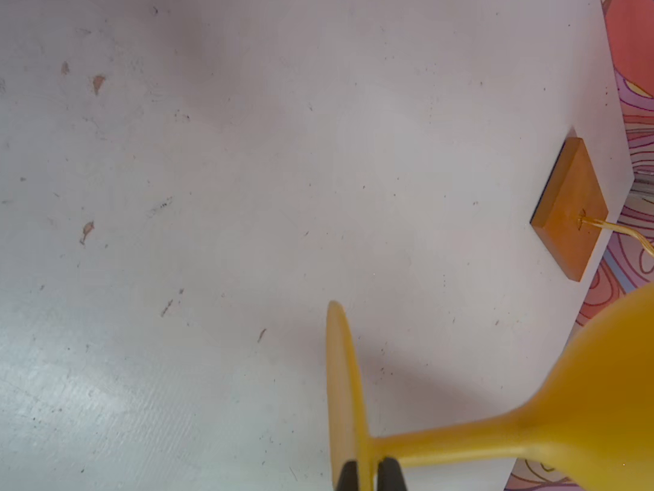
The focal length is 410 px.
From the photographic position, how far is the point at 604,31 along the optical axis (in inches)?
19.75

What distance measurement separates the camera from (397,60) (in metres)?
0.298

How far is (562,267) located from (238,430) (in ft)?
1.735

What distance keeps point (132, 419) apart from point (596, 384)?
0.780 feet

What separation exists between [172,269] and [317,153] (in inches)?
4.48

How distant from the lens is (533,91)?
0.429m

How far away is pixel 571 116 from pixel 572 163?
5.9 centimetres

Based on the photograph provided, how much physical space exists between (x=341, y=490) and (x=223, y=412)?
21.9 cm

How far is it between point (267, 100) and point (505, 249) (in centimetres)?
35.4

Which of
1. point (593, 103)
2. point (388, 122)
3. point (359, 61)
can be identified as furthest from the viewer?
point (593, 103)

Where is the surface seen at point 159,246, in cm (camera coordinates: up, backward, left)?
(-0.1, -22.6, 8.9)

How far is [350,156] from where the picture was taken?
292 mm

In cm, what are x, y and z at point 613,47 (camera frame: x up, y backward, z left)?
(27.2, -56.9, -42.3)

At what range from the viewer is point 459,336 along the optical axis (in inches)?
18.00

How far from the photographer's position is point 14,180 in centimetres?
18.3

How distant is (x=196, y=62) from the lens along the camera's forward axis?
0.706 feet

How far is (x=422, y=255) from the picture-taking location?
0.374 metres

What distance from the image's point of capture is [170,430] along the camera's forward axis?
0.256m

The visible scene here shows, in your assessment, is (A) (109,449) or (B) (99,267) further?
(A) (109,449)

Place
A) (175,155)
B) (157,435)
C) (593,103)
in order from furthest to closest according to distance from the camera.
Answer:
(593,103), (157,435), (175,155)

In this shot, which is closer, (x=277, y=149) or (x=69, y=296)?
(x=69, y=296)

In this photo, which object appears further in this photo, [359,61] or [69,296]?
[359,61]

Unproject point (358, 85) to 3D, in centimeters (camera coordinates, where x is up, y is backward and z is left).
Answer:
(10.3, -28.2, -2.3)
